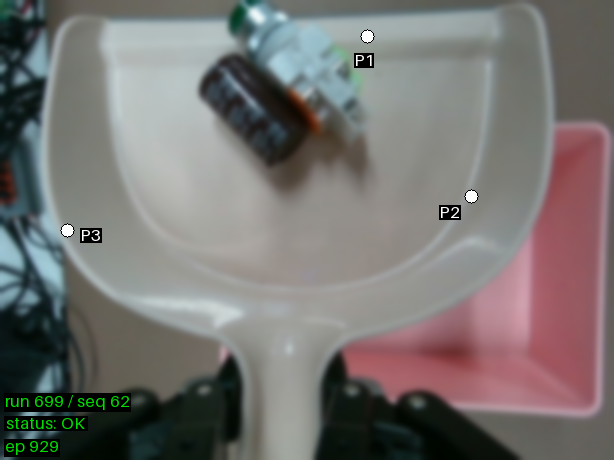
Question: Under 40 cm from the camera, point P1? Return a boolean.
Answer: True

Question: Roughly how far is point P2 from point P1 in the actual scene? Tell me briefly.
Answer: Roughly 10.1 cm in a straight line.

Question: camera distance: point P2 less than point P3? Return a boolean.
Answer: False

